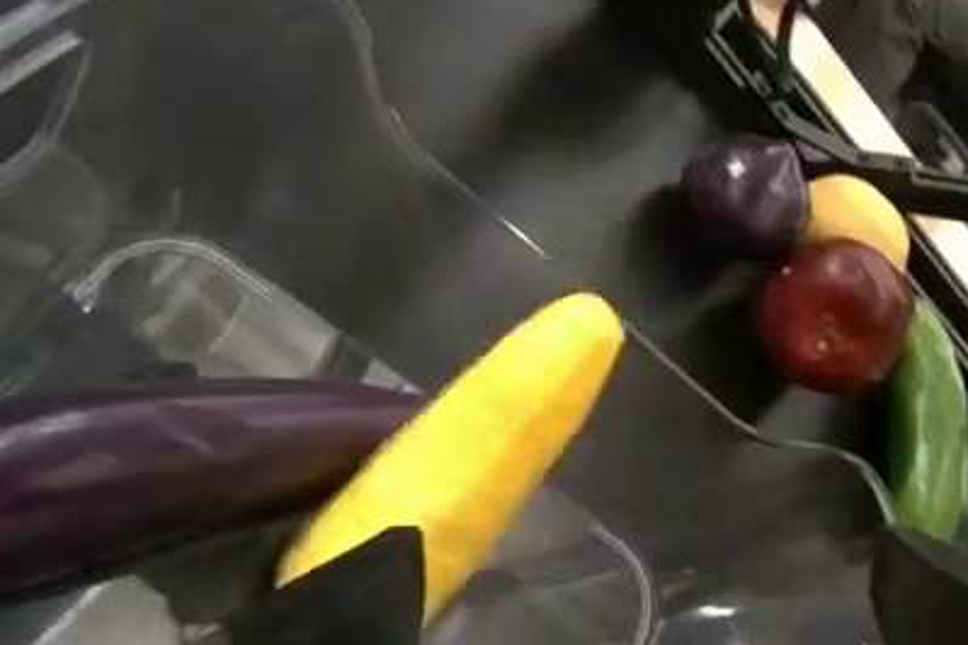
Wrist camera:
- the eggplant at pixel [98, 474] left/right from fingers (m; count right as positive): -0.125
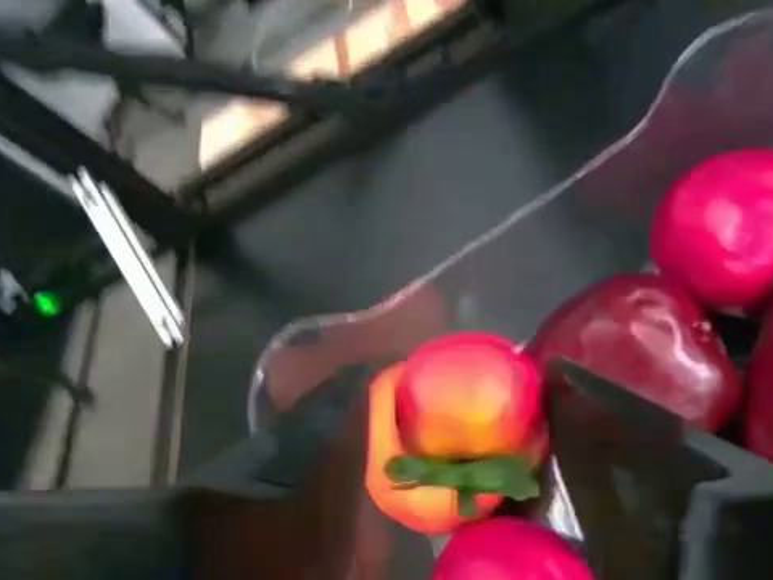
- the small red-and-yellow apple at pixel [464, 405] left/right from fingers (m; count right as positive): -0.002
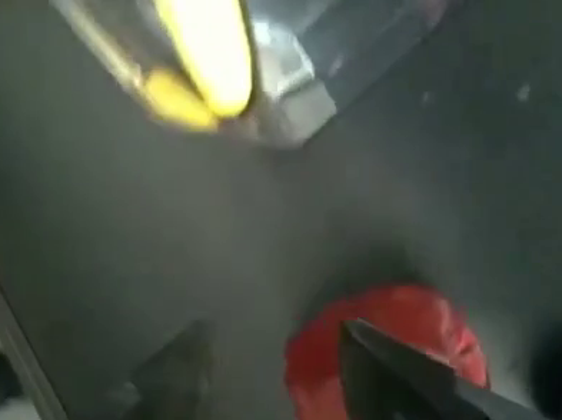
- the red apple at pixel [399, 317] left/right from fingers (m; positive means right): 0.053
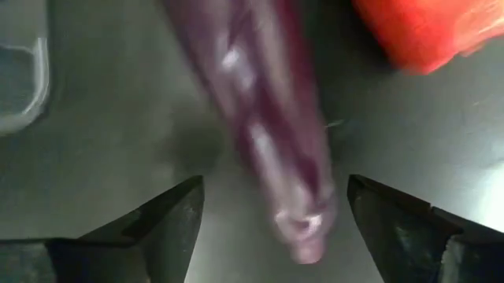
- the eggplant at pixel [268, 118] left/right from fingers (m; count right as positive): -0.007
